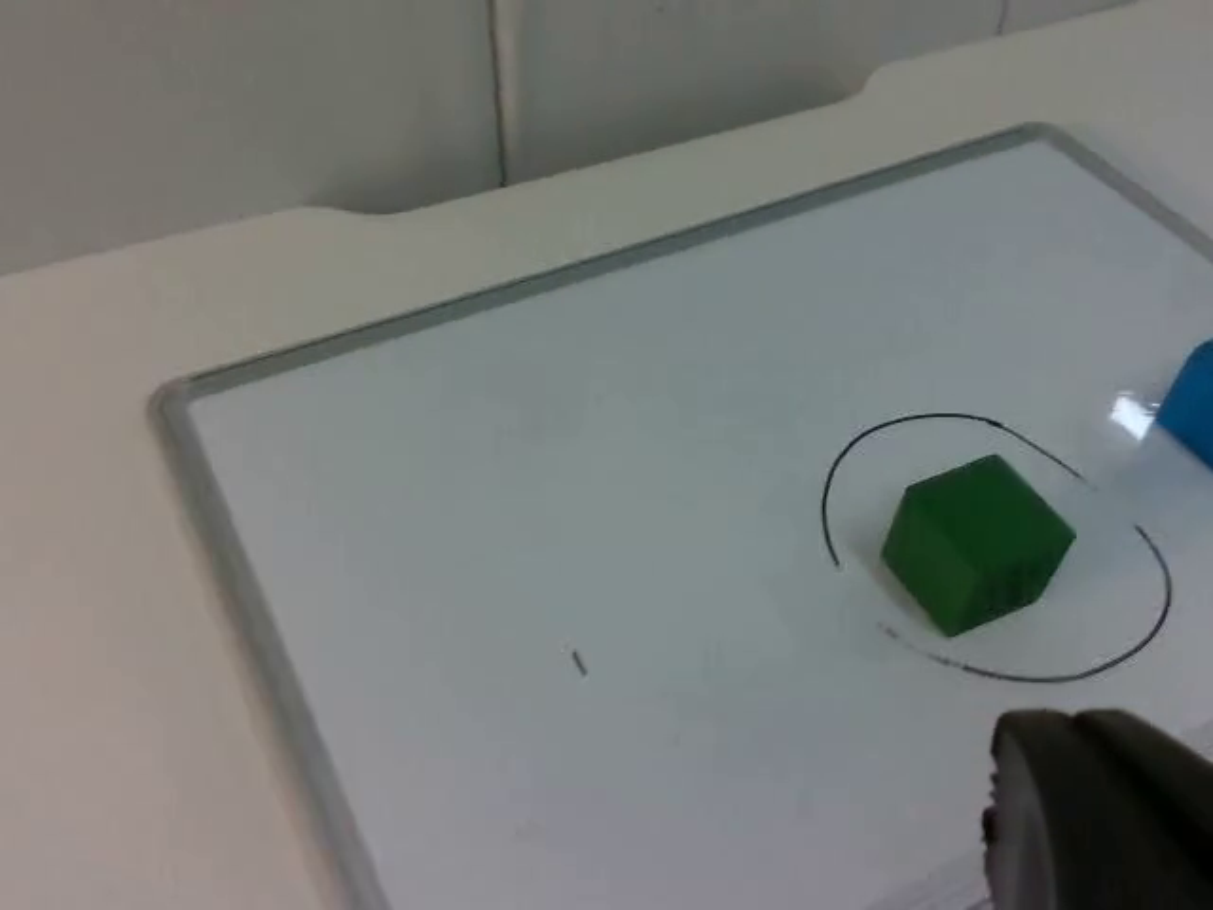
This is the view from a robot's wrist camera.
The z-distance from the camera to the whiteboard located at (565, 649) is 48.2 centimeters.
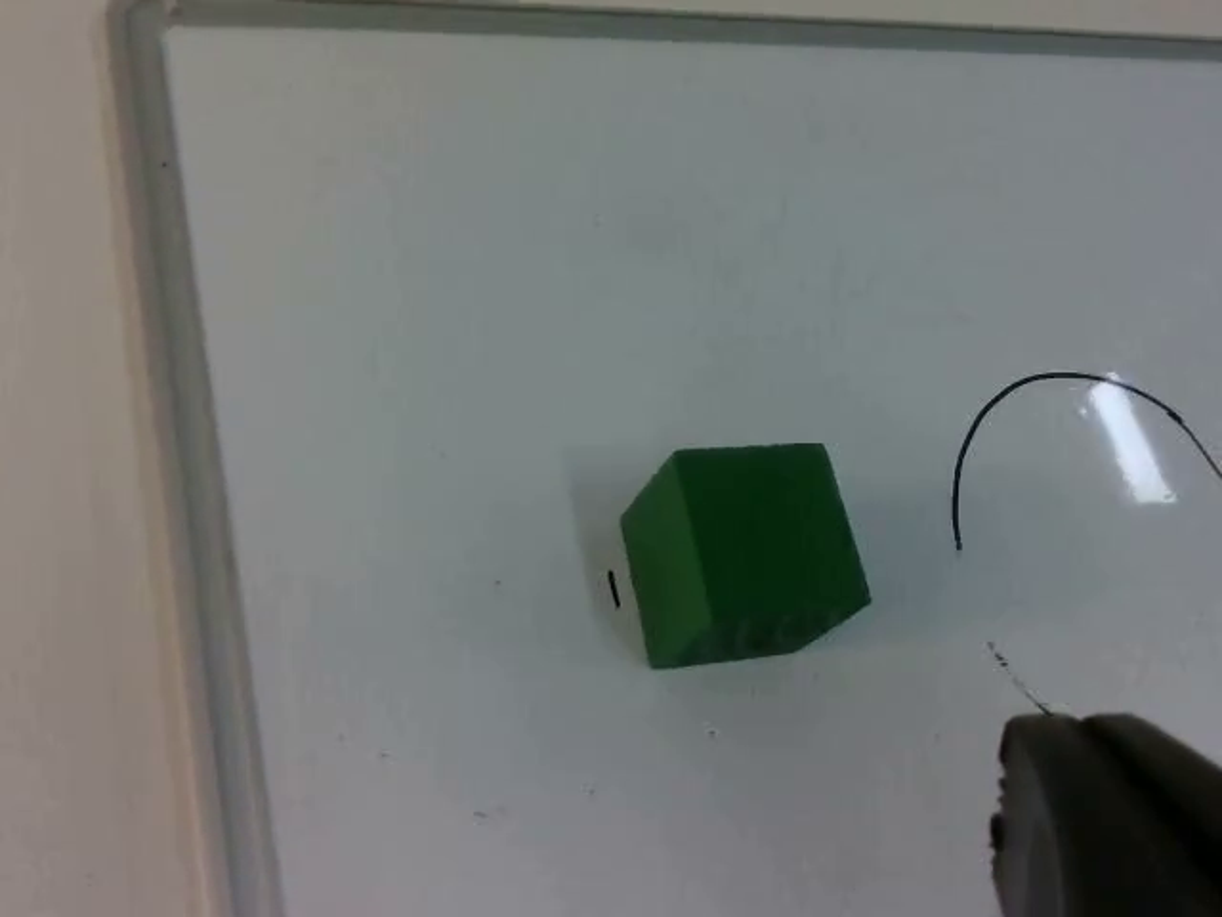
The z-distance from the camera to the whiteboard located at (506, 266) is 41.0 centimeters.
